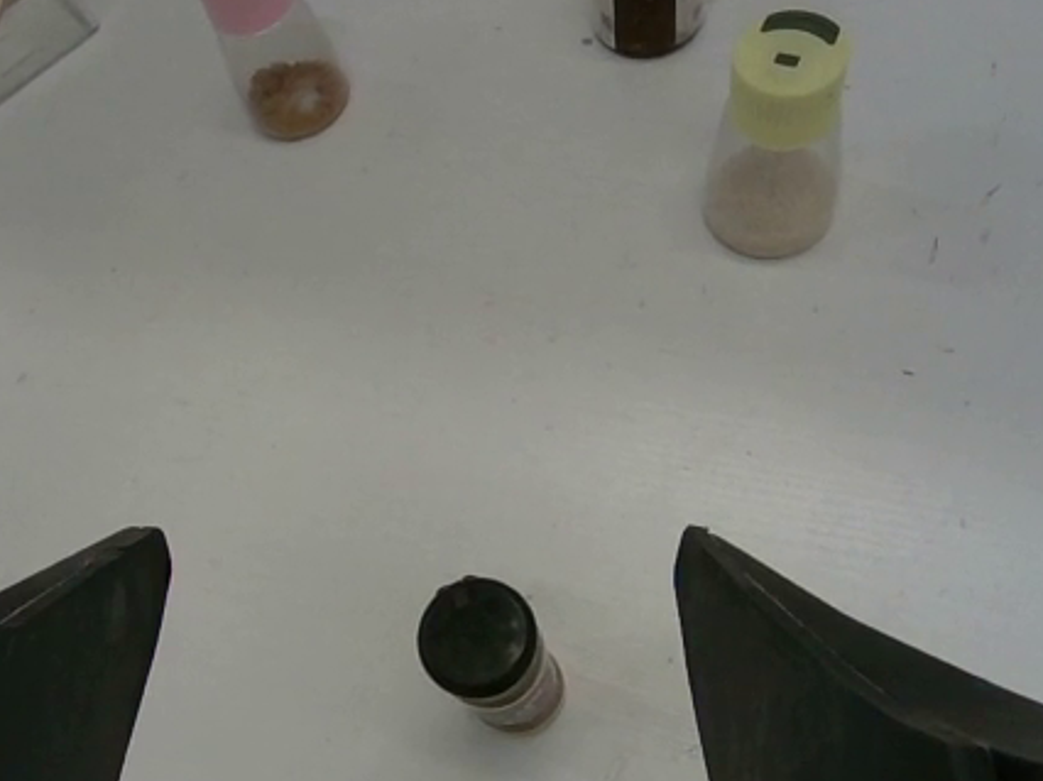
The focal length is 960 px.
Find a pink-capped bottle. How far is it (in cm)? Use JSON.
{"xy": [292, 82], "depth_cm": 53.7}
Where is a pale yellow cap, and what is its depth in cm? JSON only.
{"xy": [792, 57], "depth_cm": 38.8}
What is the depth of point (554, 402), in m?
0.466
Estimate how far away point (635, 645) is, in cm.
41.1
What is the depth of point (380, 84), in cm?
57.1
